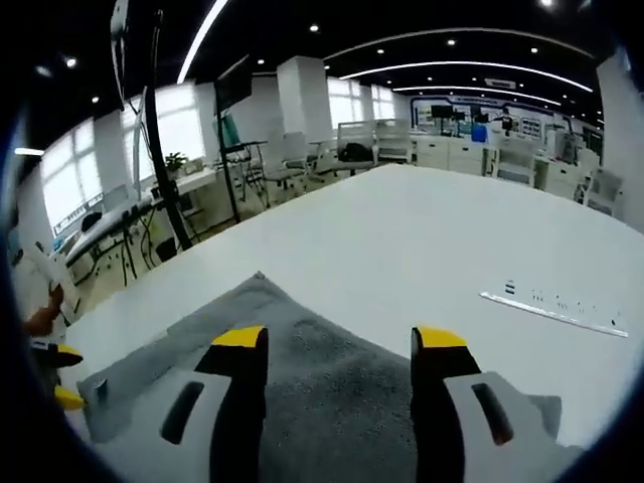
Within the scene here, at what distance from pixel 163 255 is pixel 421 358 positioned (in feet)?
7.198

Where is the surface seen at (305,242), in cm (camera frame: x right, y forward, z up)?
(-4.4, 33.7, -1.0)

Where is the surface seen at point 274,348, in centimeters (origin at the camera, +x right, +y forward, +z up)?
(-5.3, 16.7, -10.1)

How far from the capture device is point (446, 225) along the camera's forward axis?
1.086ft

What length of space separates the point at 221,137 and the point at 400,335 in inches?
64.77

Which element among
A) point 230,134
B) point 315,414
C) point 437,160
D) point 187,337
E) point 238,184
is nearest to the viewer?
point 315,414

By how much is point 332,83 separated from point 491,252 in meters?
5.918

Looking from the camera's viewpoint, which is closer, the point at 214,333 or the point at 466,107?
the point at 214,333

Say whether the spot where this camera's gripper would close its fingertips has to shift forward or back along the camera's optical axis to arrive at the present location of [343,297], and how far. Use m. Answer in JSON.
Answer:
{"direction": "forward", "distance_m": 0.093}

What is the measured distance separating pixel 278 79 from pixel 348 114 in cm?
223.4

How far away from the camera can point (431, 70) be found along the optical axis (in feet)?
13.325

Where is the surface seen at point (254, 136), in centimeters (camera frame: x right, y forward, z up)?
(-170.4, 402.8, 214.3)

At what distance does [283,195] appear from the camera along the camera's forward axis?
3304 millimetres

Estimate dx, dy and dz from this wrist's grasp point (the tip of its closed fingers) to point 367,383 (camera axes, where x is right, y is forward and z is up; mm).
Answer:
(14, 2, -54)

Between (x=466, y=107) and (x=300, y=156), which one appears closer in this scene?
(x=300, y=156)

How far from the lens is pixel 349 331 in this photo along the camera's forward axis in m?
0.179

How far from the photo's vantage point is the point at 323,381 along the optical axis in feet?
0.442

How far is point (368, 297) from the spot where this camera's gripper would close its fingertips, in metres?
0.092

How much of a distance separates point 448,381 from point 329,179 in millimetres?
3960

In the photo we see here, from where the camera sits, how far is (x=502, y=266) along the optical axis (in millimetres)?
217

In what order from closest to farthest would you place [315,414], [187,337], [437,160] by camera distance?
[315,414] → [187,337] → [437,160]

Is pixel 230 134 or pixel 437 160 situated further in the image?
pixel 437 160

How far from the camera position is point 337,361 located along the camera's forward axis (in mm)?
151

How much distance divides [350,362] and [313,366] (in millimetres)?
30

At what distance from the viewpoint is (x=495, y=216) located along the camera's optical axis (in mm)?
338

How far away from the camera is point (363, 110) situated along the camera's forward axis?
5.422 metres

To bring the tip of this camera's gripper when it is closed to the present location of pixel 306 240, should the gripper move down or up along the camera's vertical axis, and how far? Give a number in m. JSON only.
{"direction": "up", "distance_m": 0.047}
